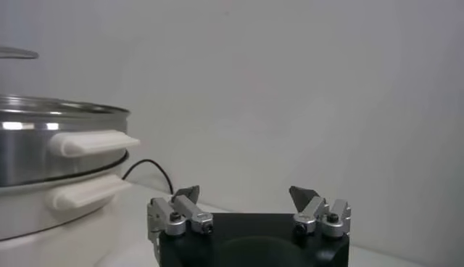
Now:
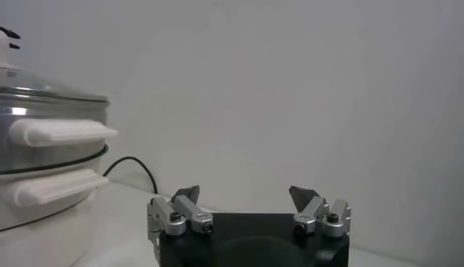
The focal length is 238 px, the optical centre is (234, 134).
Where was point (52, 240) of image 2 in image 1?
[84, 239]
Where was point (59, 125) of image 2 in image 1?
[88, 138]
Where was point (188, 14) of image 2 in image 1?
[199, 22]
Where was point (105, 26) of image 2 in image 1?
[121, 35]
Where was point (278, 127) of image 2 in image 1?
[288, 129]
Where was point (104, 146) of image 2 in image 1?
[125, 152]
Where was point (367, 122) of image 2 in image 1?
[376, 123]
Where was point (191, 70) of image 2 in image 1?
[202, 75]
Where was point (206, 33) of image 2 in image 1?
[216, 40]
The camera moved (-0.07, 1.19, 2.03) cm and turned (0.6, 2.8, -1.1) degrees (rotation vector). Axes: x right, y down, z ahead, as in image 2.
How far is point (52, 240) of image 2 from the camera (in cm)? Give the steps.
Same point in image 1: (84, 239)
Lens distortion: small
Without the rotation = (84, 239) rotated by (-0.6, -2.8, 1.1) degrees = (64, 242)
Disparity in x = 64 - 52 = 12 px
Pixels from centre = 64 - 234 = -170 px
Depth = (focal length · move right - pixels from centre · move ahead) / disparity = (238 · (-0.07) - (-170) · 2.03) / 12 = (-16.66 - (-345.1)) / 12 = 328.44 / 12 = 27.4 cm
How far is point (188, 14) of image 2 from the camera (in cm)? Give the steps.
Same point in image 1: (199, 22)
Lens distortion: small
Without the rotation = (199, 22) rotated by (-0.6, -2.8, 1.1) degrees = (189, 23)
Disparity in y = 23 - 14 = 9 px, too small to triangulate
Depth ≈ 54.6 cm
